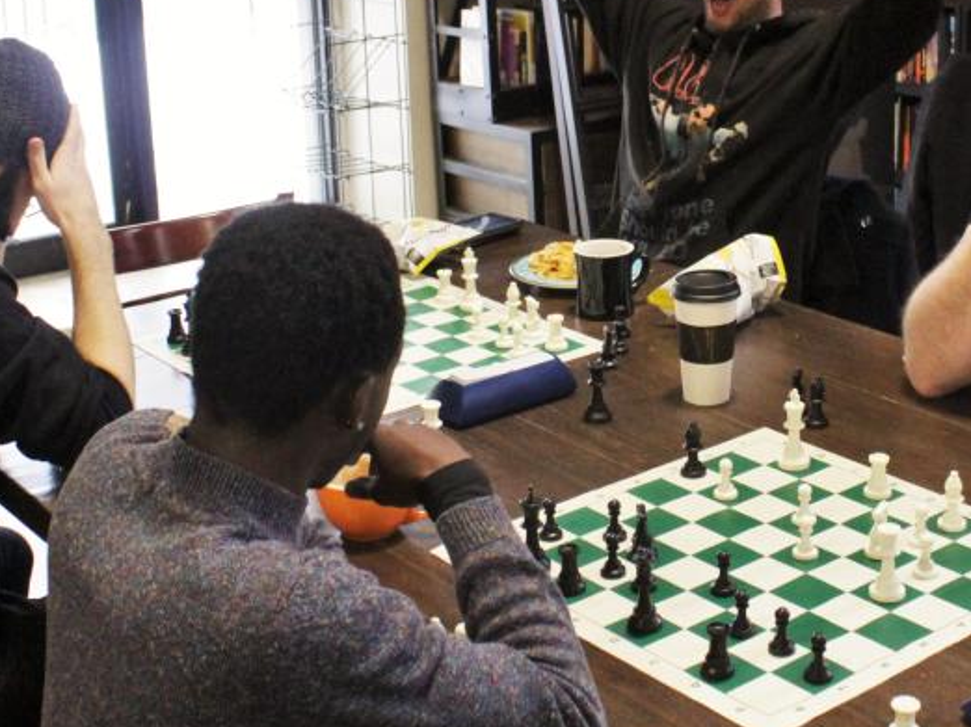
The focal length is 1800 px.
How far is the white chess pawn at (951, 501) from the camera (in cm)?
206.2
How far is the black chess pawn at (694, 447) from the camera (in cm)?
224.6
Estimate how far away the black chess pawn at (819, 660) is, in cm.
173.4
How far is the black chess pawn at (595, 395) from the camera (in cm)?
242.2
